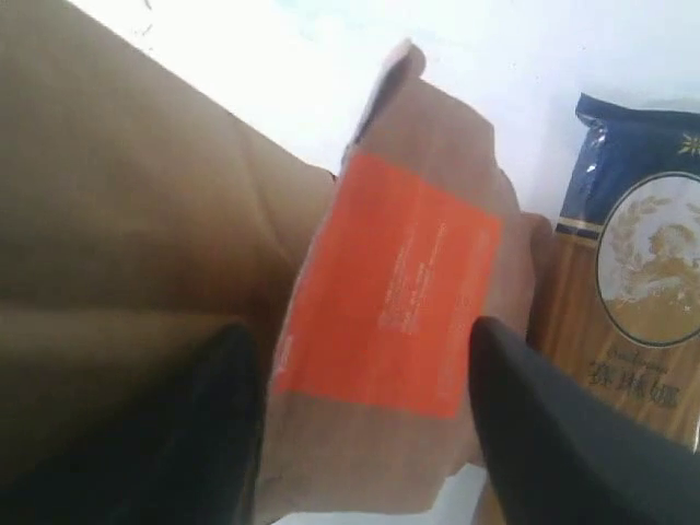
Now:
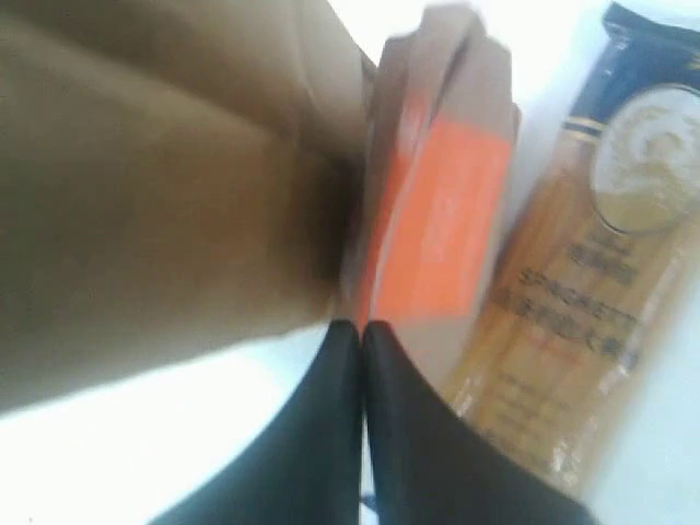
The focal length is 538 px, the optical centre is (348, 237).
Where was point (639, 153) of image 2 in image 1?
[645, 252]
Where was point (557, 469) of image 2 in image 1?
out of view
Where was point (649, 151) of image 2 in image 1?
[656, 248]
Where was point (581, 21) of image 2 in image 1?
[553, 117]
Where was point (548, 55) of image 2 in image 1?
[526, 157]
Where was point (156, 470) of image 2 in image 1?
out of view
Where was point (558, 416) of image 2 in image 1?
out of view
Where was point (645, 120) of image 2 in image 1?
[645, 214]
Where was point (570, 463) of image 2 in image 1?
out of view
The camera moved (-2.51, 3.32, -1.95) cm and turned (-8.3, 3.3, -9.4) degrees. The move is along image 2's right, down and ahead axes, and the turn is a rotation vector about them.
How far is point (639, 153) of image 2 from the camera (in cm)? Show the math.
Same point in image 1: (645, 252)
Lens distortion: small
Corrected for the turn = (645, 252) rotated by (8.3, -3.3, 9.4) degrees = (606, 219)
Parallax in y = 219 - 153 = 66 px
Pixels from centre = 219 - 237 = -18 px
Depth = (focal length * move down - pixels from centre * move ahead) / parallax = (538 * 3.32 - (-18) * (-1.95)) / 66 = (1786.16 - 35.1) / 66 = 1751.06 / 66 = 26.5 cm
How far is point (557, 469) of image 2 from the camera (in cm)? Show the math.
Same point in image 1: out of view, so can't triangulate
Depth ≈ 26.7 cm
